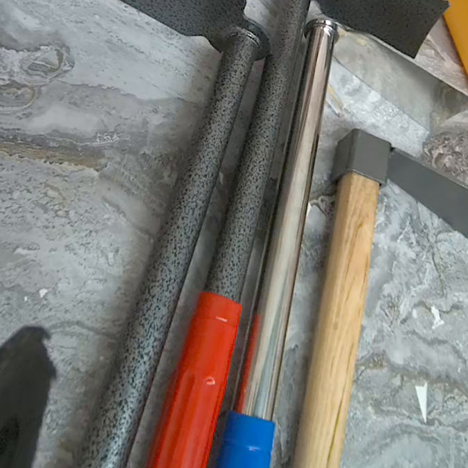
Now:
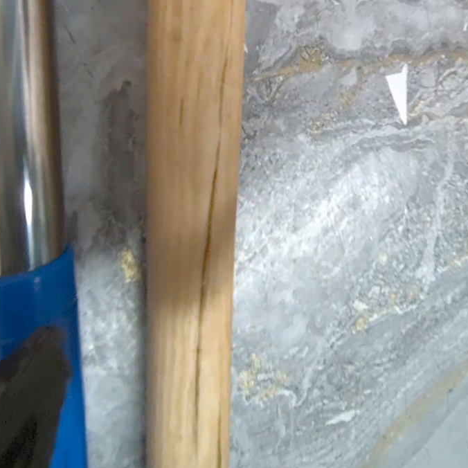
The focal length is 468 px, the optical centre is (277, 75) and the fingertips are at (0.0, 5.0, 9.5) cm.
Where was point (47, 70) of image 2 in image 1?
[285, 328]
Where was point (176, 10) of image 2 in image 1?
[337, 314]
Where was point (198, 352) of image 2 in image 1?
out of view
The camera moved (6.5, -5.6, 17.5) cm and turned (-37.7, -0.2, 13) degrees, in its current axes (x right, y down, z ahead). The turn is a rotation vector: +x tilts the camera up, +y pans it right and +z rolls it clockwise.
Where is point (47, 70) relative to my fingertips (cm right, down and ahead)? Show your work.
Same point in image 1: (285, 328)
Lens distortion: small
Corrected for the turn = (285, 328) rotated by (37.7, 0.2, -13) degrees = (303, -7)
Disparity in x = 303 - 47 = 256 px
Pixels from centre = 303 - 277 = 26 px
Depth = (focal length * move right - pixels from centre * move ahead) / disparity = (468 * 6.5 - 26 * 17.5) / 256 = (3042 - 455) / 256 = 2587 / 256 = 10.1 cm
Right of the camera = (x - centre x) * depth / focal length = (47 - 277) * 10.1 / 468 = -5.0 cm
Down from the camera = (y - centre y) * depth / focal length = (70 - 75) * 10.1 / 468 = -0.1 cm
From the fingertips = (right, down, depth) - fingertips = (-5.0, -0.1, 10.1) - (0.0, 5.0, 9.5) = (-5.0, -5.1, 0.6) cm
Is that point where the fingertips would close? no
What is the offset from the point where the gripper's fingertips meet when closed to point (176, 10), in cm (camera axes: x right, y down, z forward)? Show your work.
Same point in image 1: (337, 314)
Lens distortion: small
Corrected for the turn = (337, 314) rotated by (37.7, 0.2, -13) degrees = (347, -28)
Disparity in x = 347 - 176 = 171 px
Pixels from centre = 347 - 277 = 70 px
Depth = (focal length * move right - pixels from centre * move ahead) / disparity = (468 * 6.5 - 70 * 17.5) / 171 = (3042 - 1225) / 171 = 1817 / 171 = 10.6 cm
Right of the camera = (x - centre x) * depth / focal length = (176 - 277) * 10.6 / 468 = -2.3 cm
Down from the camera = (y - centre y) * depth / focal length = (10 - 75) * 10.6 / 468 = -1.5 cm
From the fingertips = (right, down, depth) - fingertips = (-2.3, -1.5, 10.6) - (0.0, 5.0, 9.5) = (-2.3, -6.5, 1.1) cm
Is that point where the fingertips would close? no
